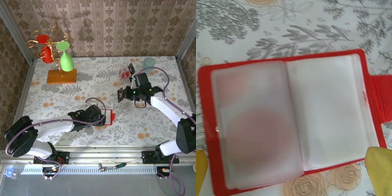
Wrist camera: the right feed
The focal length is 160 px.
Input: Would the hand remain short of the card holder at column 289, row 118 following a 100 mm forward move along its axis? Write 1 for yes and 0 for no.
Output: 0
